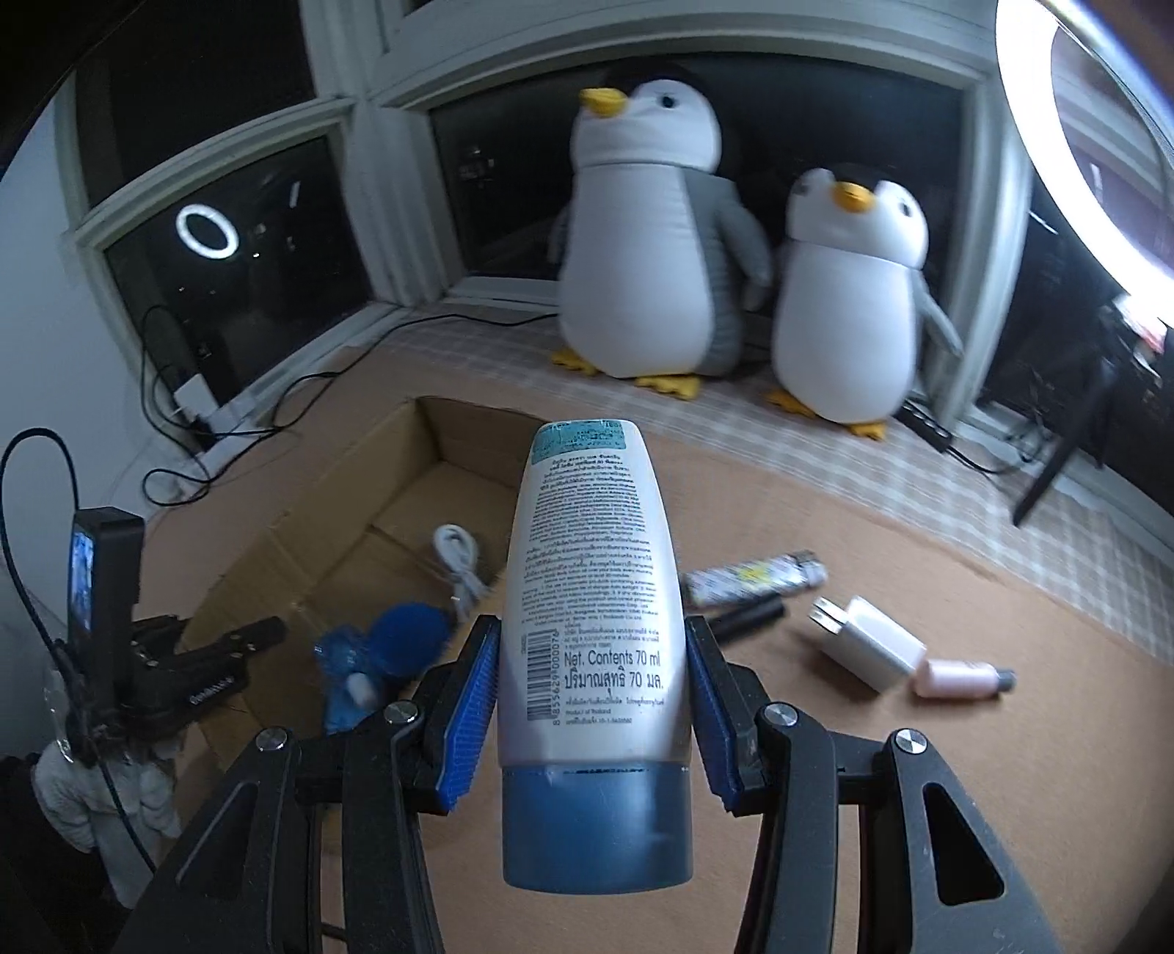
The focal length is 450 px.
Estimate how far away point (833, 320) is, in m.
0.27
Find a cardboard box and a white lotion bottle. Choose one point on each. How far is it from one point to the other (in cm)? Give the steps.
Cardboard box: at (352, 551), depth ≈ 30.1 cm
White lotion bottle: at (593, 690), depth ≈ 9.0 cm
Offset across the image ≈ 17.6 cm
Depth offset = 30.1 - 9.0 = 21.1 cm
Total distance = √(offset across the image² + depth offset²) = √(17.6² + 21.1²) = 27.5 cm
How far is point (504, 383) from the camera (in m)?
0.43
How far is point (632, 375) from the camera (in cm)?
39.8
